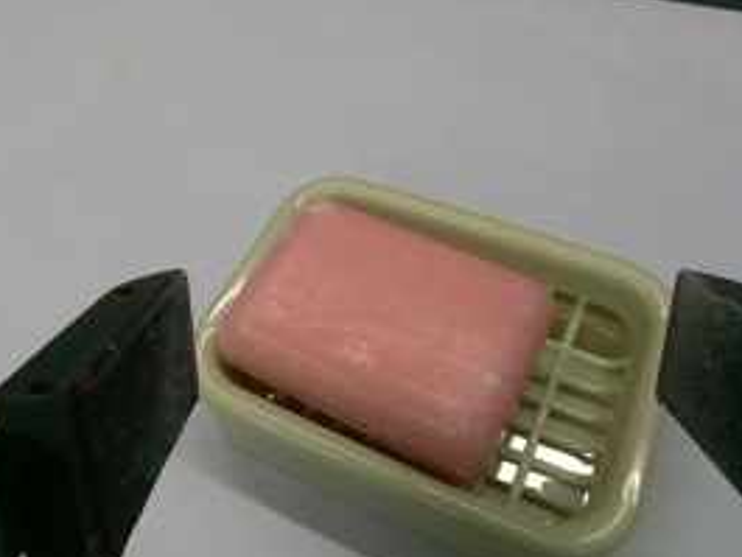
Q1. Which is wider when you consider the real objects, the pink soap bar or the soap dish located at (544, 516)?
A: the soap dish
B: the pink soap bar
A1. A

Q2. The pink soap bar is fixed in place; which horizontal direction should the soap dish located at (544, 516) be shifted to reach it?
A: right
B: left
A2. B

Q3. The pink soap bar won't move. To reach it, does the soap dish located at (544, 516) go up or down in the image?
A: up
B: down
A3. A

